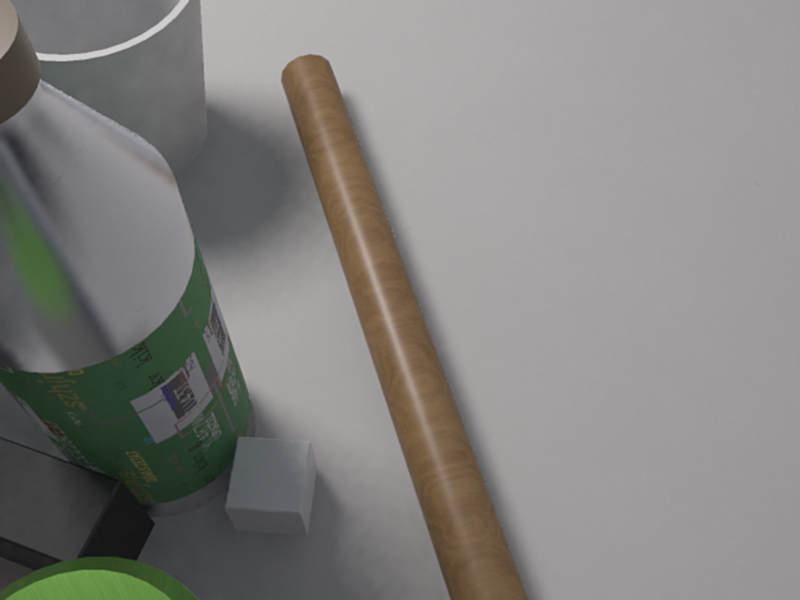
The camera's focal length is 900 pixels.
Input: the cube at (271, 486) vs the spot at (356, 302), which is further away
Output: The spot at (356, 302).
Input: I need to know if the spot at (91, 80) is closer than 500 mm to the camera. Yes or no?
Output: Yes.
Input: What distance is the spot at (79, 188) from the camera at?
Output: ~201 mm.
